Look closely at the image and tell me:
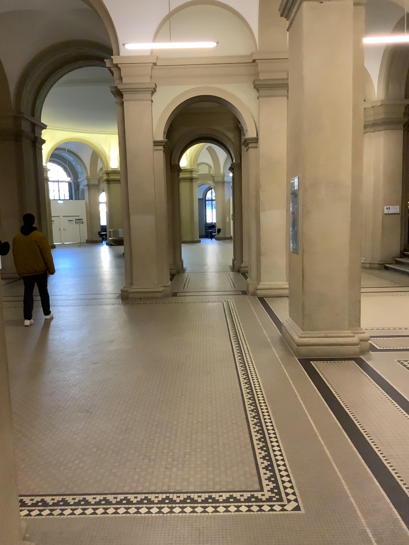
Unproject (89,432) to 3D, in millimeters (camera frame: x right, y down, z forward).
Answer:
(-873, 1268, 3465)

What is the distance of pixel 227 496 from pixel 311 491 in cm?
49

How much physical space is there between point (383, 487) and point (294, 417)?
101 cm

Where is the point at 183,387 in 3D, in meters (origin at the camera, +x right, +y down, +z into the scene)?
(-0.19, 1.15, 4.29)

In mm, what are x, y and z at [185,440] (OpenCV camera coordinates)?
(-133, 1267, 3293)

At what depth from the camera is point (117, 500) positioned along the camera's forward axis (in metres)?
2.61

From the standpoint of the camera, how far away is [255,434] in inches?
133

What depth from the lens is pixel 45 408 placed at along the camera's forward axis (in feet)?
12.9

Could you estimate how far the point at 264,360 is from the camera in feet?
16.3

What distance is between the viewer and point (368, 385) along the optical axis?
167 inches

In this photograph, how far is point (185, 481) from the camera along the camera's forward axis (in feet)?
9.14

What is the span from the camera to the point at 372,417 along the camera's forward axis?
3.58 meters

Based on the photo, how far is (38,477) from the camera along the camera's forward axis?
287cm

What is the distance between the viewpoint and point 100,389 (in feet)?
14.1
